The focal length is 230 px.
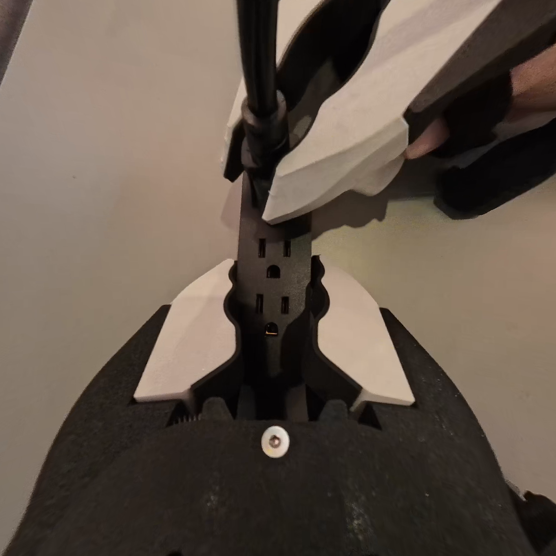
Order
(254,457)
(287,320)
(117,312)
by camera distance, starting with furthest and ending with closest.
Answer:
(117,312) → (287,320) → (254,457)

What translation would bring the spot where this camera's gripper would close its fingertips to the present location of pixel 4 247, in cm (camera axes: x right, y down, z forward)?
(-17.1, -1.1, 0.2)

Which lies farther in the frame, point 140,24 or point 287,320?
point 140,24

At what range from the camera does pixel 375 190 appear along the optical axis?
0.360ft

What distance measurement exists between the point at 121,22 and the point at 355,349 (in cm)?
25.7

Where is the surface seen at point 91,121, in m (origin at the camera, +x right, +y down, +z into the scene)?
(-0.124, -0.104, 0.155)

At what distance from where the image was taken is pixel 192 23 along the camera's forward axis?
0.163m

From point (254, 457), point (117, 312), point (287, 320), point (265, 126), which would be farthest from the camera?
point (117, 312)

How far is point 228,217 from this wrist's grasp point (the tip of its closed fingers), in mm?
43

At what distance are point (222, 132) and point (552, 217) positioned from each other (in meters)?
0.221

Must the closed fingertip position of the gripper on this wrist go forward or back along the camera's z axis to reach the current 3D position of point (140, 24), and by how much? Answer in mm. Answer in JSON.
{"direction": "forward", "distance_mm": 19}

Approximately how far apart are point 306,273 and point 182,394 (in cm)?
7.7

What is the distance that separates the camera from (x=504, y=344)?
0.142 meters

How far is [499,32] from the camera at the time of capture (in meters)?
0.055

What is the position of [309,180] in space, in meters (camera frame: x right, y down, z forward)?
(0.011, -0.034, 0.081)

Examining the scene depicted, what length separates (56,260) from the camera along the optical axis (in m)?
0.146

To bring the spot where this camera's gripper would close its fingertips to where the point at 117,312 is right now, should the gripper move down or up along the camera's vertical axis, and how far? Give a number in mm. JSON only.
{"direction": "down", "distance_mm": 29}

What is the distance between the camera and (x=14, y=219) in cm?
14.8

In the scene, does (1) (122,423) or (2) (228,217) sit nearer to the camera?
(1) (122,423)

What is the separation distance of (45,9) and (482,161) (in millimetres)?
304

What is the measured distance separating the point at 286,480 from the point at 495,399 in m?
0.162

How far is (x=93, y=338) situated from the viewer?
141 mm

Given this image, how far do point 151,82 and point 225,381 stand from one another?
0.652ft

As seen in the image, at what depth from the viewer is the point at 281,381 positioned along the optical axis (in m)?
0.117

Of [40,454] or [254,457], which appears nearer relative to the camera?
[254,457]

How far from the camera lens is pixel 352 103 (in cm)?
7.0

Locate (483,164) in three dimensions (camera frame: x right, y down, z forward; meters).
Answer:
(0.112, -0.062, 0.127)
